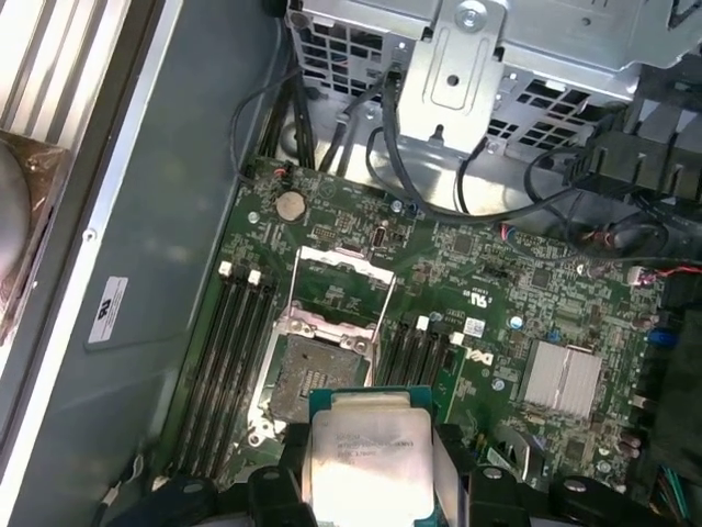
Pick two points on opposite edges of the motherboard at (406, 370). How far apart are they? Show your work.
Physical size ~ 30.5 cm
Edge pixels: (200, 311), (628, 435)
Size in pixels = sqrt((628 - 200)**2 + (435 - 311)**2) = 446 px
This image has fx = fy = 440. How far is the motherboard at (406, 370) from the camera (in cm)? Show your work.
Distance = focal length * physical size / size in pixels = 440 * 30.5 / 446 = 30.1 cm
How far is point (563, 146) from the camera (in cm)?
29.9
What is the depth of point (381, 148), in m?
0.324
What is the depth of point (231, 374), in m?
0.299
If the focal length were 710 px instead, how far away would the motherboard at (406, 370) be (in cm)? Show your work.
Distance = focal length * physical size / size in pixels = 710 * 30.5 / 446 = 48.6 cm
